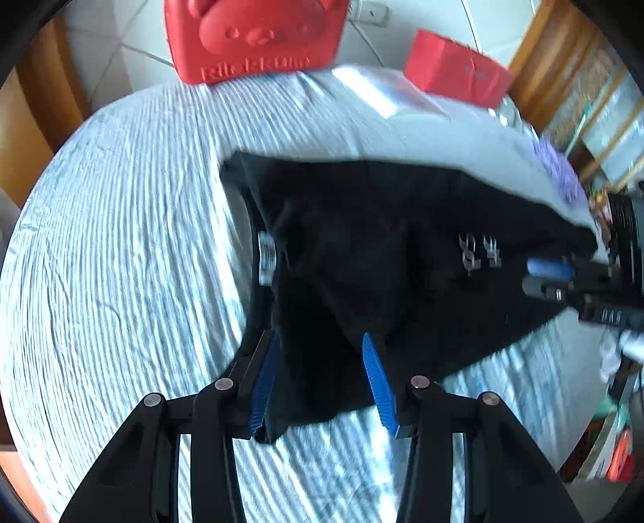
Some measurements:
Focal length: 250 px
### Tell me the distance between the light blue striped cloth seen at x=120, y=241 and pixel x=197, y=294. (Unit: m)
~0.112 m

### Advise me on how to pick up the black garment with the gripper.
Pinch a fold of the fabric gently between the jaws and lift slowly so that it doesn't snag or drag the covering beneath it.

### Pixel x=339, y=392 nearer to the lens than pixel x=452, y=314? Return a boolean.
True

### Range to the light blue striped cloth seen at x=120, y=241? (Unit: m)
~0.189 m

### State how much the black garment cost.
I can't tell what the garment cost from this photo.

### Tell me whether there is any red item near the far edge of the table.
Yes, there are red items near the far edge of the table.

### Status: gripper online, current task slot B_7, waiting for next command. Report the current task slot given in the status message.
The current task slot is B_7.

